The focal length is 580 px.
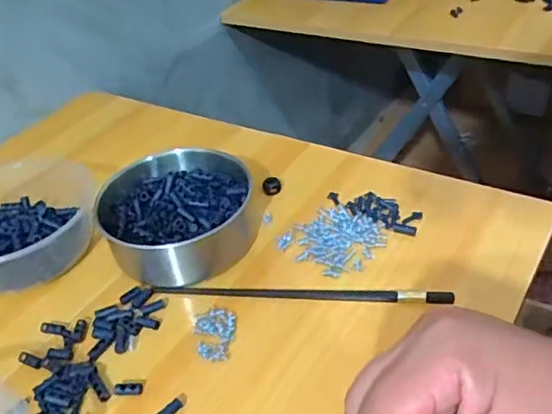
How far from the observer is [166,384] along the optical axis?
39.6 cm

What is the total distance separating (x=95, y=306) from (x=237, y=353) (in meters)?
0.12

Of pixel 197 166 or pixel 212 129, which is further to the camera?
pixel 212 129

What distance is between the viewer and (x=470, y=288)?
432 mm

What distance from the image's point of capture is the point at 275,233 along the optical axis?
1.655ft

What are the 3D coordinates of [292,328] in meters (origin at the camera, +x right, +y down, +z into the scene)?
(0.012, 0.088, 0.422)

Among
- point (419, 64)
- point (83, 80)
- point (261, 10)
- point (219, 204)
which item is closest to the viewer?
point (219, 204)

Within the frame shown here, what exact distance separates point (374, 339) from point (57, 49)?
508 millimetres

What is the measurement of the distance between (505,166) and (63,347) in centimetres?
100.2

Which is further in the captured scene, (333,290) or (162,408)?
(333,290)

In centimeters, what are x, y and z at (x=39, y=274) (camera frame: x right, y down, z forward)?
(-18.7, 5.3, 46.0)

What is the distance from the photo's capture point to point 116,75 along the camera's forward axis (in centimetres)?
75.0

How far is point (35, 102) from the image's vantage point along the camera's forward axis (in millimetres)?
675

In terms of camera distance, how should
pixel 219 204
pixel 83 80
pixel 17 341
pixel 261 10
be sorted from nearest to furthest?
pixel 17 341 → pixel 219 204 → pixel 83 80 → pixel 261 10

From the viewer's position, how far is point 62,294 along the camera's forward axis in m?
0.46

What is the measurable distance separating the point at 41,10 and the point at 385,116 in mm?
814

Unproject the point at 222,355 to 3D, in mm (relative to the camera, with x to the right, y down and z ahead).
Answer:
(-38, 104, 408)

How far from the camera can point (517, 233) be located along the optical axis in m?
0.47

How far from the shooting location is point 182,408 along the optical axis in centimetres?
38.0

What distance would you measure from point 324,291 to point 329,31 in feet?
1.54

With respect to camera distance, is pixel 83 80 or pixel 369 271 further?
pixel 83 80

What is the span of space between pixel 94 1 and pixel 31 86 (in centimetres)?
12.6

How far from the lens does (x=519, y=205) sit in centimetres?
49.3
